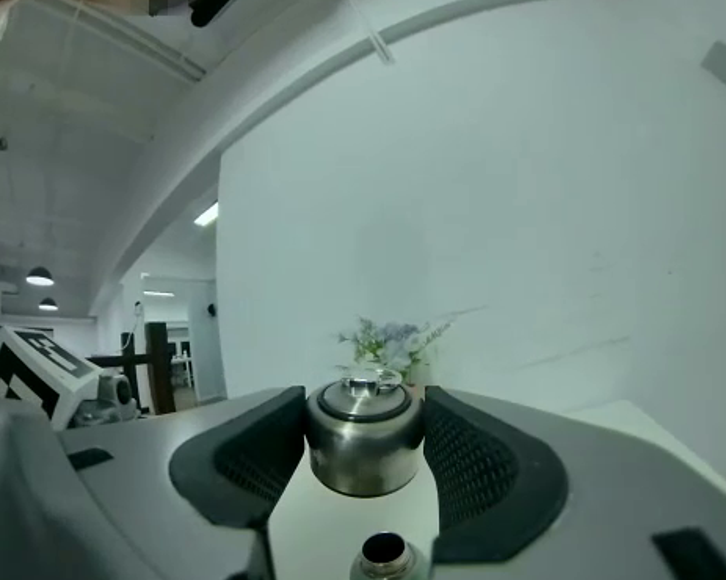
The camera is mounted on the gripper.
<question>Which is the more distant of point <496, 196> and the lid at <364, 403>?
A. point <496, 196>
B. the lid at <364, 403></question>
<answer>A</answer>
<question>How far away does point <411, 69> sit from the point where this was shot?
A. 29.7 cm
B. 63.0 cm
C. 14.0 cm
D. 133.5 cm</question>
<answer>B</answer>
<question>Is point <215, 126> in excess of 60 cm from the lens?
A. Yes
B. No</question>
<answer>A</answer>
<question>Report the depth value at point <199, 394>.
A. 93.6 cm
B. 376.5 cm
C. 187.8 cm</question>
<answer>B</answer>
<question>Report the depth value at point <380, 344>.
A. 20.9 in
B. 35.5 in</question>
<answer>A</answer>
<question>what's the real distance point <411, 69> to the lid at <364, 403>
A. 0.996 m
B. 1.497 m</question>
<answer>A</answer>
